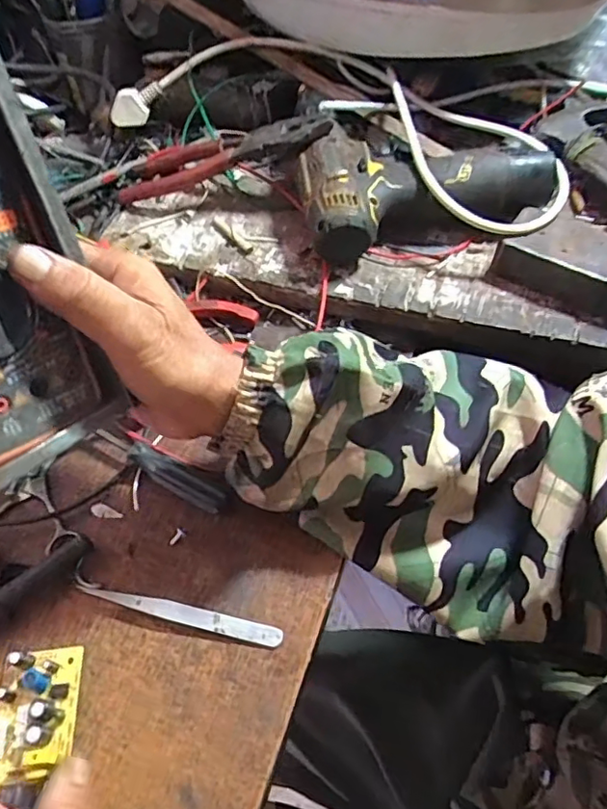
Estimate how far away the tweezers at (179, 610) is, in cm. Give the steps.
Edges: (75, 586), (282, 639)
Real size parallel to the image plane ≈ 12.6 cm
Size in pixels = √((282 - 75)² + (639 - 586)²) = 214 px
Focal length ≈ 580 px
Distance from the camera = focal length · real size / size in pixels = 580 · 12.6 / 214 = 34.1 cm
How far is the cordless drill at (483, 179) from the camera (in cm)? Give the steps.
Edges: (306, 211), (555, 156)
Real size parallel to the image plane ≈ 22.0 cm
Size in pixels = √((555 - 306)² + (211 - 156)²) = 255 px
Distance from the camera = focal length · real size / size in pixels = 580 · 22.0 / 255 = 50.0 cm
